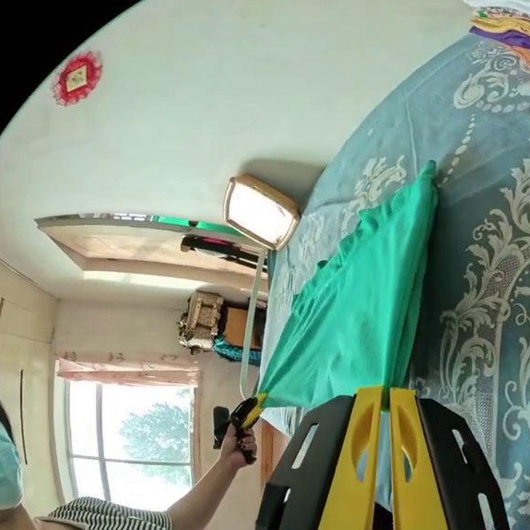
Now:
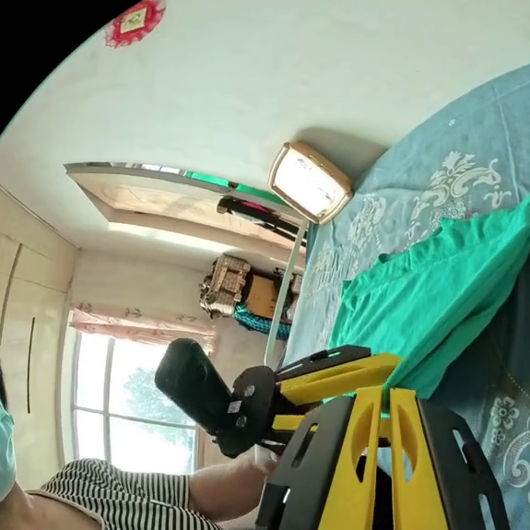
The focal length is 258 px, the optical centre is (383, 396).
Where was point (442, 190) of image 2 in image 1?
[363, 197]
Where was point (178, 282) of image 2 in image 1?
[156, 322]
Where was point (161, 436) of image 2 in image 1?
[162, 478]
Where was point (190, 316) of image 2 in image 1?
[172, 355]
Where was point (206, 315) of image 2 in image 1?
[187, 352]
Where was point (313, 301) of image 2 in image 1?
[276, 323]
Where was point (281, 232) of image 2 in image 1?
[244, 262]
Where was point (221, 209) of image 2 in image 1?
[185, 248]
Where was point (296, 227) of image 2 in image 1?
[256, 255]
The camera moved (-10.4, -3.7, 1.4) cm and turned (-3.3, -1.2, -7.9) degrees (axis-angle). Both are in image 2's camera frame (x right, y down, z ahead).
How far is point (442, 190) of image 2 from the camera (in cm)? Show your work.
In image 1: (363, 197)
Lens distortion: too large to triangulate
Depth ≈ 46.6 cm
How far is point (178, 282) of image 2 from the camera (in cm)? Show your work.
In image 1: (156, 322)
Lens distortion: too large to triangulate
Depth ≈ 246.1 cm
